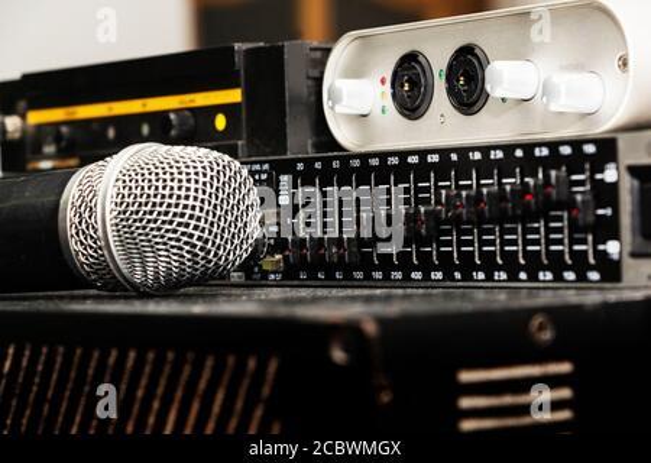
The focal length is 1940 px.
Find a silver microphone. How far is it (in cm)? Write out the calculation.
Position in the image: (158, 219)
Opposite edges: (60, 232), (259, 204)
Size in pixels = √((259 − 60)² + (232 − 204)²) = 201 px
True size ≈ 6.3 cm
Distance from the camera = focal length × true size / size in pixels = 1940 × 6.3 / 201 = 60.8 cm
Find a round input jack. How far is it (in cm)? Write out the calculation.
Position in the image: (467, 80)
Opposite edges: (466, 115), (467, 45)
Size in pixels = √((467 − 466)² + (115 − 45)²) = 70 px
True size ≈ 2.4 cm
Distance from the camera = focal length × true size / size in pixels = 1940 × 2.4 / 70 = 66.5 cm
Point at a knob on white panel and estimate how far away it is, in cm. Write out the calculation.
Position in the image: (573, 93)
Opposite edges: (543, 93), (605, 93)
Size in pixels = 605 − 543 = 62 px
True size ≈ 2.0 cm
Distance from the camera = focal length × true size / size in pixels = 1940 × 2.0 / 62 = 62.6 cm
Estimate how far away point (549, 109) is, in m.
0.639
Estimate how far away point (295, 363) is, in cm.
50.6
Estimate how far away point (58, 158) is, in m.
0.791
